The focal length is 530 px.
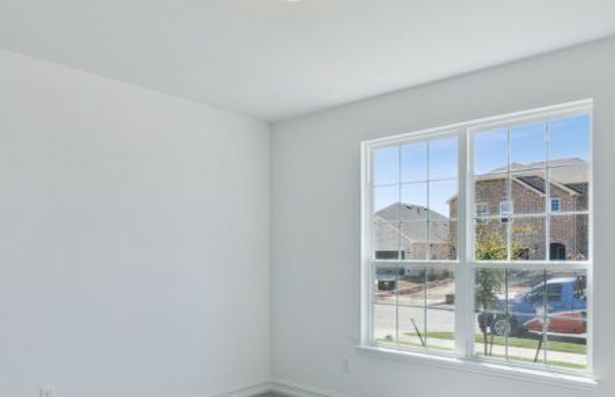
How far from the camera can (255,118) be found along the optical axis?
16.4 feet

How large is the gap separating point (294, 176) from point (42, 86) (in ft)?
7.05

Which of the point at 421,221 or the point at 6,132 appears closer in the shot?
the point at 6,132

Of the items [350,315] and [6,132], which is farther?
[350,315]

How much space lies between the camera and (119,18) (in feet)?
9.83

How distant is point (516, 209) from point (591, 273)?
2.14ft

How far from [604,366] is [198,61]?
315 centimetres

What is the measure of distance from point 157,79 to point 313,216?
1.70 meters

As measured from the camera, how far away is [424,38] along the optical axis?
3.22 meters

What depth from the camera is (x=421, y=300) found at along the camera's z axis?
408cm

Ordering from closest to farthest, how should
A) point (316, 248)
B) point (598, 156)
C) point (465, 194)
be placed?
point (598, 156) → point (465, 194) → point (316, 248)

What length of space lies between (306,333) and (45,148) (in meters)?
2.54

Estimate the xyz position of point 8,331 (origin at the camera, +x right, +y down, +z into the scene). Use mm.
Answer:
(-1865, 841, 3294)

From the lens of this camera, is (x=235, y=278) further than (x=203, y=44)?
Yes

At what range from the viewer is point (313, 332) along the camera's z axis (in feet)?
15.1

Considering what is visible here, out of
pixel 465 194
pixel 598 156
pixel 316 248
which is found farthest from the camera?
pixel 316 248

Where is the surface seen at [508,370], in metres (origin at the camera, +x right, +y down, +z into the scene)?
(1.33, 1.15, 3.40)

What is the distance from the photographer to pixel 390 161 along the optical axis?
4383 mm

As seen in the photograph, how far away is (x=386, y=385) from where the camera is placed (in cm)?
406

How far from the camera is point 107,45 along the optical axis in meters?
3.37

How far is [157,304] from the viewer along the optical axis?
411cm

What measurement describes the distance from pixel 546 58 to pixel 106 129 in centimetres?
301

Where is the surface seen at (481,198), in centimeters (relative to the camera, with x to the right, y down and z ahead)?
(125, 1, 381)
